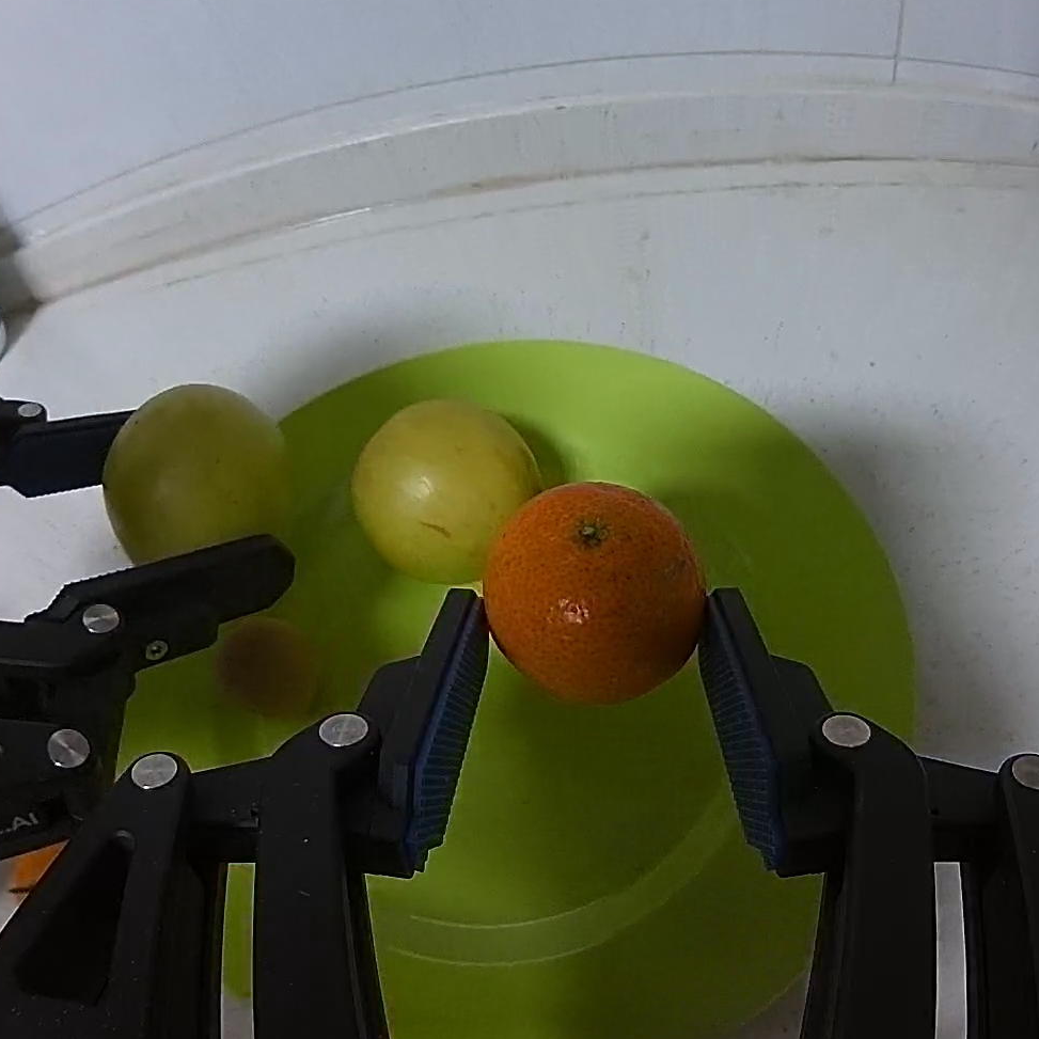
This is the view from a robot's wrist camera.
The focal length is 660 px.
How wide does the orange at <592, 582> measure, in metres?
0.039 metres.
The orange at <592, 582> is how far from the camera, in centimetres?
10.3 centimetres.
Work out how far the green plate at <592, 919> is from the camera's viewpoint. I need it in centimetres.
11.6 centimetres.
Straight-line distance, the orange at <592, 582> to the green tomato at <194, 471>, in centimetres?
8.3 centimetres.
